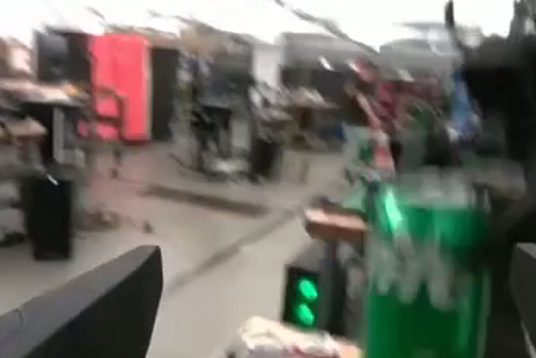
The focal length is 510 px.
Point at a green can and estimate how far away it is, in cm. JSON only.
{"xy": [428, 280], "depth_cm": 25.7}
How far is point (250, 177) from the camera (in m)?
5.979
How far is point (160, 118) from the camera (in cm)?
590.7
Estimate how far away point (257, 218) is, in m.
4.716
